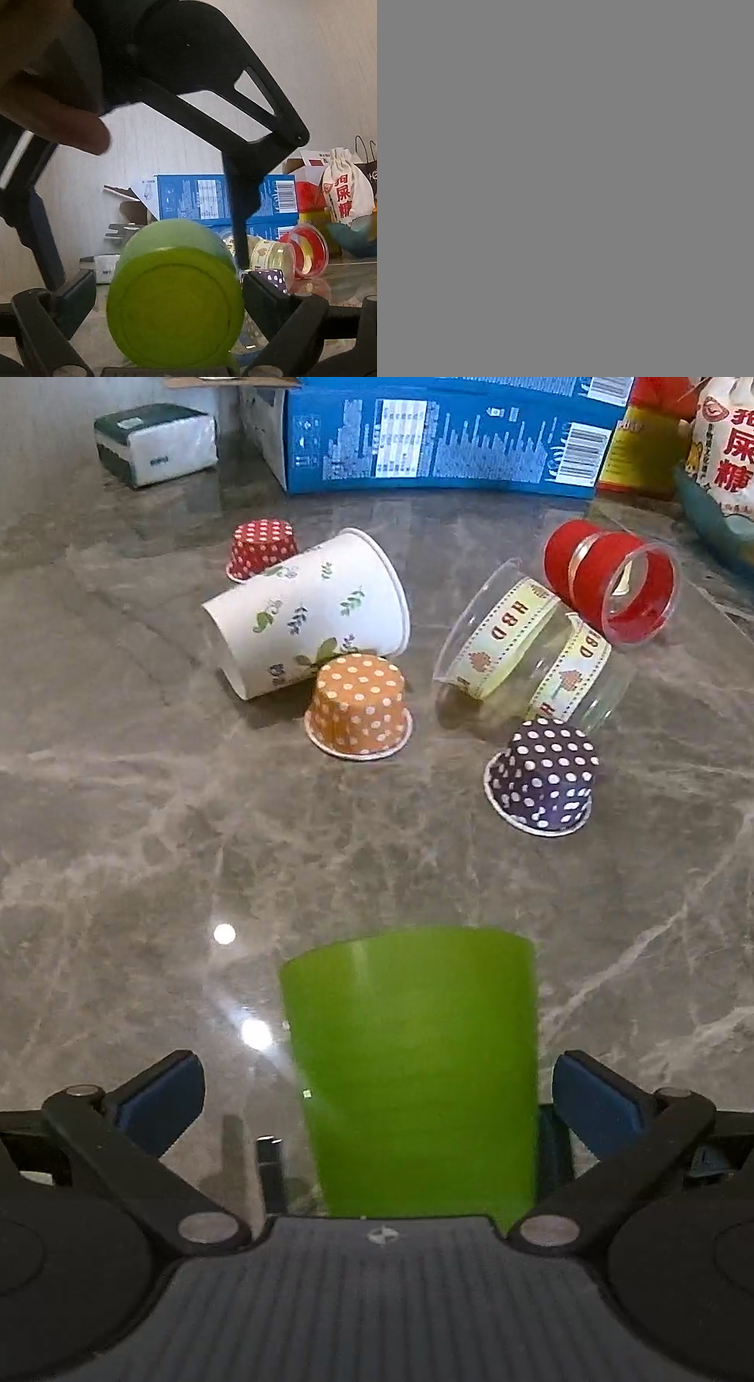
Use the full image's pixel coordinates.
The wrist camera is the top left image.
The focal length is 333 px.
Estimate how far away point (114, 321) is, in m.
0.114
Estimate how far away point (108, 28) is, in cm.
11.5
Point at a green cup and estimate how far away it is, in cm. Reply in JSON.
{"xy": [177, 301], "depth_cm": 11.2}
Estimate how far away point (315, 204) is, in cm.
73.9
